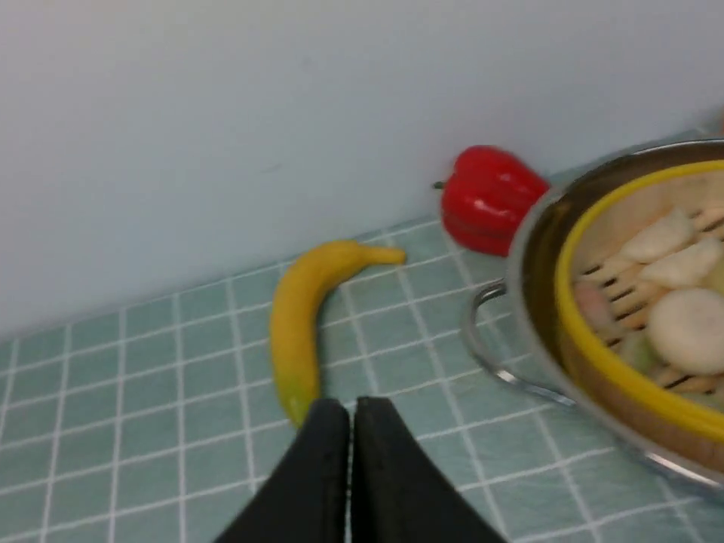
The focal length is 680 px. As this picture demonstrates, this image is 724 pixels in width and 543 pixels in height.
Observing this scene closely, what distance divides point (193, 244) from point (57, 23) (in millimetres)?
195

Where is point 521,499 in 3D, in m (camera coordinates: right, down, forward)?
(0.093, 0.133, 0.402)

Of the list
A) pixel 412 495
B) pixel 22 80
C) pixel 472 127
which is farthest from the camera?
pixel 472 127

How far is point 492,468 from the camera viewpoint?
419mm

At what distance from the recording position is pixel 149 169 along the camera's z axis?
49.3cm

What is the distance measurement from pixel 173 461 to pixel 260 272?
0.183m

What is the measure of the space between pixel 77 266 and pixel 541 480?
1.253 ft

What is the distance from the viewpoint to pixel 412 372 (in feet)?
1.579

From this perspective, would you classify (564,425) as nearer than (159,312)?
Yes

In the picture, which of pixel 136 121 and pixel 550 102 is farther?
pixel 550 102

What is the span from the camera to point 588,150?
57.9cm

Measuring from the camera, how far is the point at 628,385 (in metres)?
0.354

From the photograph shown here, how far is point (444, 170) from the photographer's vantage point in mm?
558

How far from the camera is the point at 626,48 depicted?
52.5 cm

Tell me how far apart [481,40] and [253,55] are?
0.534ft

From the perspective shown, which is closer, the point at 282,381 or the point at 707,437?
the point at 707,437

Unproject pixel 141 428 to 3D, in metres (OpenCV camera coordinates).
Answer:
(-0.160, 0.114, 0.488)

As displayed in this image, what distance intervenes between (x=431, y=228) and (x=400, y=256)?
4.7 centimetres

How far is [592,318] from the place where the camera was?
1.368ft

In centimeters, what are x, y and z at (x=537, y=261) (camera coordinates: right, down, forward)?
(11.3, -0.7, 44.6)

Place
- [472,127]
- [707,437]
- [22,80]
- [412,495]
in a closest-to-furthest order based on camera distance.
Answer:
[412,495] < [707,437] < [22,80] < [472,127]

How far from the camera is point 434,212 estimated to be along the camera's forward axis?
0.585 metres

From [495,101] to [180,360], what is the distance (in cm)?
31.6
